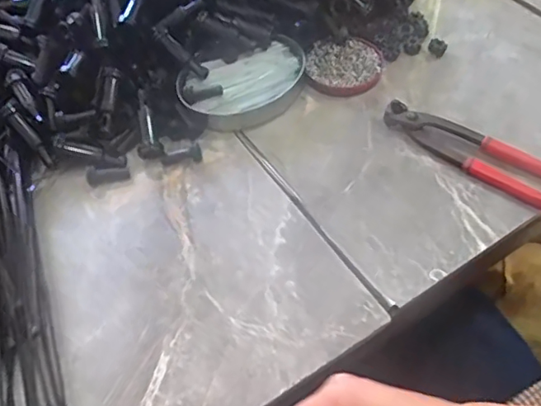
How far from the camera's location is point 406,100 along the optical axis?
1.794ft

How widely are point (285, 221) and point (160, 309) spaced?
12.8 centimetres

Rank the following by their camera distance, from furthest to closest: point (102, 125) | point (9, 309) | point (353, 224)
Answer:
point (102, 125), point (353, 224), point (9, 309)

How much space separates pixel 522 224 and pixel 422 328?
0.143 m

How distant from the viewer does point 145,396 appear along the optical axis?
0.384 m

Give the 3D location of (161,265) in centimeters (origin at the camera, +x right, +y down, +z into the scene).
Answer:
(-9.1, 5.2, 44.9)

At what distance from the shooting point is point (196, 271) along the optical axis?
0.442 meters

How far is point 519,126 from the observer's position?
0.504 meters

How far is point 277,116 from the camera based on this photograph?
542mm

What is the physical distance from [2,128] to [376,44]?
15.44 inches

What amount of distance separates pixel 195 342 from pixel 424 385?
24.4 cm

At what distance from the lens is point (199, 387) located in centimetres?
38.7

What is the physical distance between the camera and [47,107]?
519mm

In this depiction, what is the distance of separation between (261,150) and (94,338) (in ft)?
0.741

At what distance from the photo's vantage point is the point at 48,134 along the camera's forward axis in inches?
20.28

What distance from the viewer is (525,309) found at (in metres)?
0.605

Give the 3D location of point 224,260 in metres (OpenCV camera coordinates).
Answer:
(-0.038, 0.048, 0.449)

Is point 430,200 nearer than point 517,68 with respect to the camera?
Yes

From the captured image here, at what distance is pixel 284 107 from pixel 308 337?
0.246 meters

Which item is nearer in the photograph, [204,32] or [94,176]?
[94,176]

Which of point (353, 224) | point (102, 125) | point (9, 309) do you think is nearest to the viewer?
point (9, 309)

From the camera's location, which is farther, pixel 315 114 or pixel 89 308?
pixel 315 114

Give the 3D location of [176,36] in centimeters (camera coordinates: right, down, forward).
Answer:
(-9.9, -17.6, 57.0)
